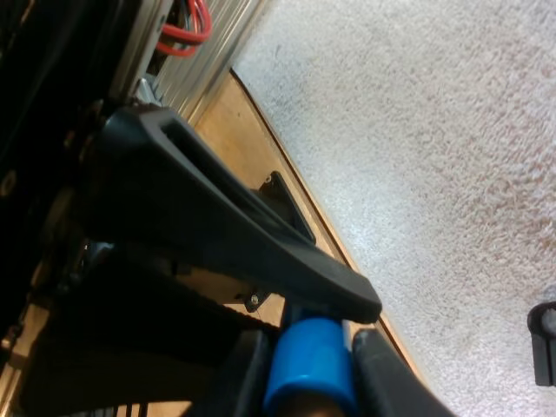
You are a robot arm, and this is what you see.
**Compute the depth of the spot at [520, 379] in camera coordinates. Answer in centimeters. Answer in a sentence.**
The spot at [520, 379] sits 27.4 centimeters from the camera.

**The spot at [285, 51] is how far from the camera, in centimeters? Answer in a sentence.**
Relative to the camera, the spot at [285, 51] sits at a depth of 44.3 centimeters.

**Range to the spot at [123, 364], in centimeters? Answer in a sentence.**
The spot at [123, 364] has a depth from the camera of 12.0 centimeters.

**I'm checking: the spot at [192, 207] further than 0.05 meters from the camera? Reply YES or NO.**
YES

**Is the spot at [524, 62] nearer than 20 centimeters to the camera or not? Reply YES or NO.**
NO

